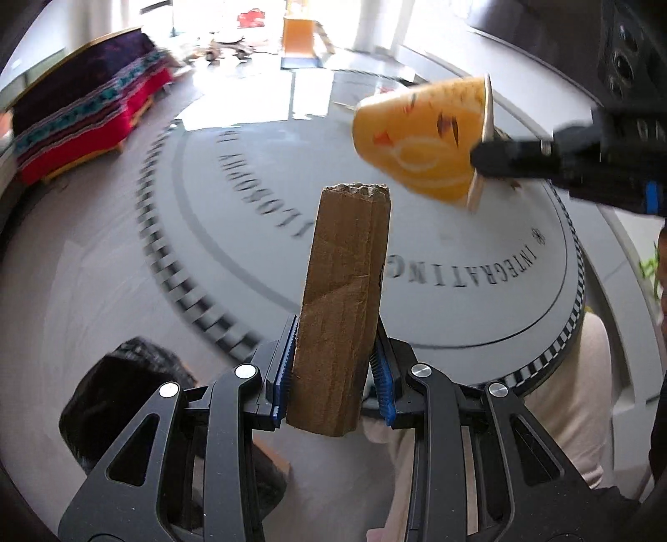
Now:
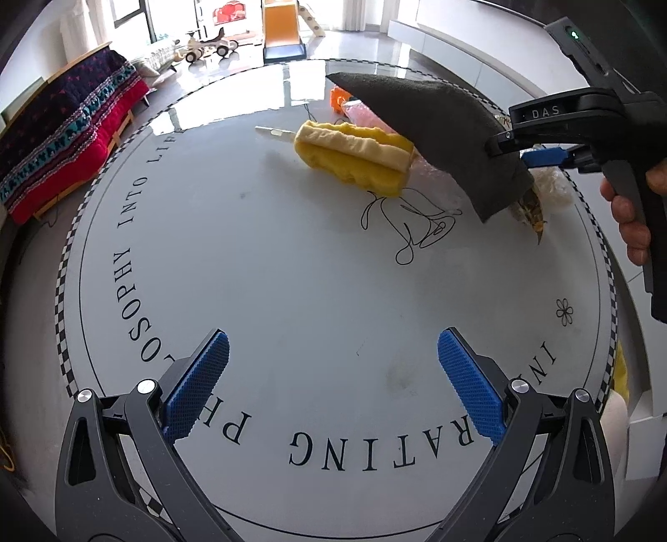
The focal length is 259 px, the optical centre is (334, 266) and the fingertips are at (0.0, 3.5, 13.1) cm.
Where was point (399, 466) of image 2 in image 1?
[457, 286]
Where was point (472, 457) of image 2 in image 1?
[499, 293]
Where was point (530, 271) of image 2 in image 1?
[511, 208]
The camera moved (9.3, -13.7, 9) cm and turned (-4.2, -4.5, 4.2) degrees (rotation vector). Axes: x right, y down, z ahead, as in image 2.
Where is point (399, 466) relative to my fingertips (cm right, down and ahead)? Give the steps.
Same point in image 1: (457, 286)
Lens distortion: too large to triangulate
Depth ≈ 12.7 cm
Right of the camera ≈ 4.2 cm
Down from the camera ≈ 13.1 cm
From the fingertips = (right, down, depth) − fingertips = (4.2, 13.1, 12.7) − (0.0, 3.5, 13.1) = (4.2, 9.6, -0.4) cm
Would the fingertips close on that exact spot? no
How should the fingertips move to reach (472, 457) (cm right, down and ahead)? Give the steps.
Same point in image 1: (499, 293)
Lens distortion: too large to triangulate
Depth ≈ 12.6 cm
Right of the camera ≈ 9.8 cm
Down from the camera ≈ 13.6 cm
From the fingertips = (right, down, depth) − fingertips = (9.8, 13.6, 12.6) − (0.0, 3.5, 13.1) = (9.8, 10.1, -0.5) cm
Would the fingertips close on that exact spot? no
